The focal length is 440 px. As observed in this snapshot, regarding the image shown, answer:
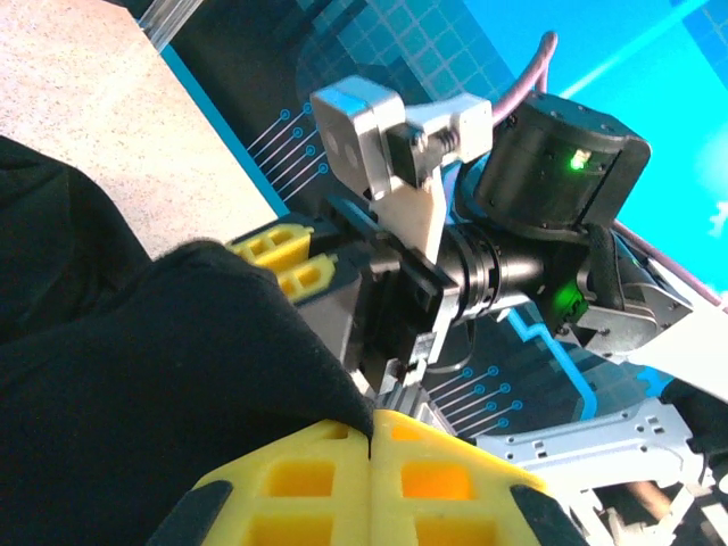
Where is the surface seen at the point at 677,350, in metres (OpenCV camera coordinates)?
(0.207, 0.052, 0.289)

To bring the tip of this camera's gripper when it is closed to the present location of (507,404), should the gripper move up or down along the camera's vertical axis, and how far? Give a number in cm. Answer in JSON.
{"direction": "down", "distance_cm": 19.3}

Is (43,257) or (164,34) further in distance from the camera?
(164,34)

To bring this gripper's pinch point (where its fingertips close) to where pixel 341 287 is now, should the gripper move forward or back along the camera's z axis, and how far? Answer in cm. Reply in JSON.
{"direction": "forward", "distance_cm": 8.0}

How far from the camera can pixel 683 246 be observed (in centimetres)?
61.8

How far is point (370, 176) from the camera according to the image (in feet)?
0.557

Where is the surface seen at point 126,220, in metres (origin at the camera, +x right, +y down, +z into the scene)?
(-0.250, -0.055, 0.463)

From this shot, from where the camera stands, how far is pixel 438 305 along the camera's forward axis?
177 millimetres

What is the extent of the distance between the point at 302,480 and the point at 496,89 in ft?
2.199

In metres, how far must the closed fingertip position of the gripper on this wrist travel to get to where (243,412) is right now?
0.028

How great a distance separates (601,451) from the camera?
0.404 metres

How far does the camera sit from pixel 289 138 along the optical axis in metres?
0.752

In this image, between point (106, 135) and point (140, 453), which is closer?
point (140, 453)

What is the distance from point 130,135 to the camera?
1.766 ft

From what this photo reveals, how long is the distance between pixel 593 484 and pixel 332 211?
0.374 metres

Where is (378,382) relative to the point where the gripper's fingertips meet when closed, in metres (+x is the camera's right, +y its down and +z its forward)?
(0.005, 0.017, 0.113)

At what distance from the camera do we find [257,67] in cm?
73.6

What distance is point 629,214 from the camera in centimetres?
62.7

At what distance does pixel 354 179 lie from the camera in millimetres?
182

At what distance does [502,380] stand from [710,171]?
426 mm

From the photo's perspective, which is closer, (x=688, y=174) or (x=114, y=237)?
(x=114, y=237)

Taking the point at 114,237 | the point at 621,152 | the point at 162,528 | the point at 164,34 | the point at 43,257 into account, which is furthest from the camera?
the point at 164,34

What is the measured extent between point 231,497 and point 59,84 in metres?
0.589

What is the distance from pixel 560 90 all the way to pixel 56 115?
623mm

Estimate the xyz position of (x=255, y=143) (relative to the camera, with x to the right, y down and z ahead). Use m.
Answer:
(-0.190, -0.225, 0.773)

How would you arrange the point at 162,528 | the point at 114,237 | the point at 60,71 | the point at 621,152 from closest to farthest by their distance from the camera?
1. the point at 162,528
2. the point at 621,152
3. the point at 114,237
4. the point at 60,71

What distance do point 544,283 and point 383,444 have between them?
20.2 cm
